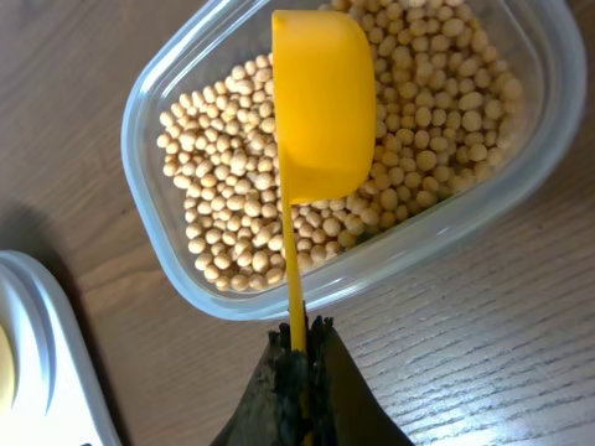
Is the spot at pixel (382, 218) nearer the camera than the spot at pixel (374, 351), or is it the reverse?
Answer: the spot at pixel (382, 218)
Tell me the distance between the spot at pixel (382, 218) and the spot at pixel (374, 351). Answer in millimeters.
Answer: 85mm
Which one is deeper in the image, the spot at pixel (547, 280) or the spot at pixel (351, 321)?
Answer: the spot at pixel (351, 321)
How far does the spot at pixel (130, 221) lie from the point of view of this shot? Answer in millimeters.
Answer: 271mm
Is the spot at pixel (489, 294) or is the spot at pixel (435, 93) the farther one from the camera?
Answer: the spot at pixel (489, 294)
The spot at pixel (351, 321) to the spot at pixel (435, 93), how far? Answer in millimeters.
Answer: 117mm
